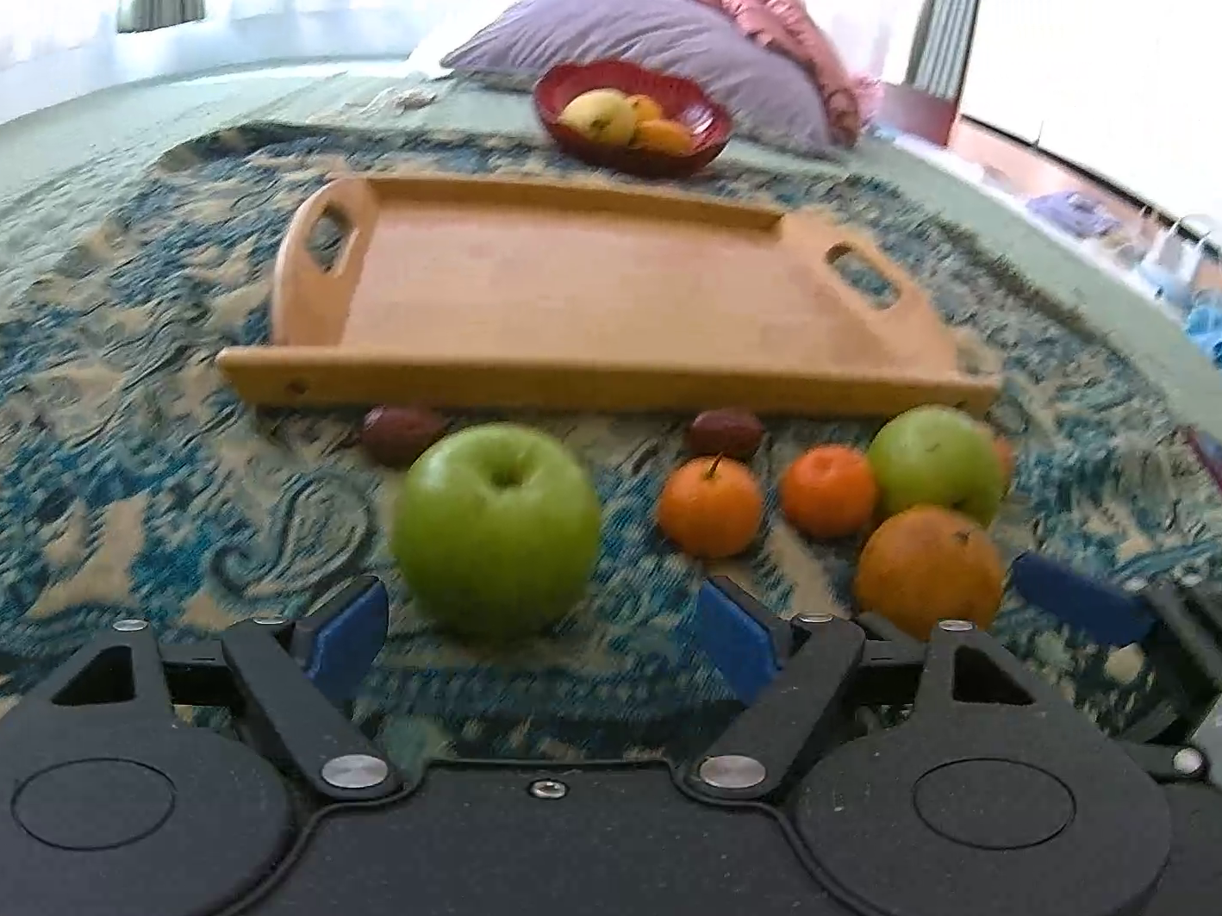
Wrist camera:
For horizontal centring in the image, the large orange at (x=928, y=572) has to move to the left.
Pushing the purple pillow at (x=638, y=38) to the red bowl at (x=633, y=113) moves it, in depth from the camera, closer
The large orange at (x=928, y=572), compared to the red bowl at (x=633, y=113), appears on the right side in the image.
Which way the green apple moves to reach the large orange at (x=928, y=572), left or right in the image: right.
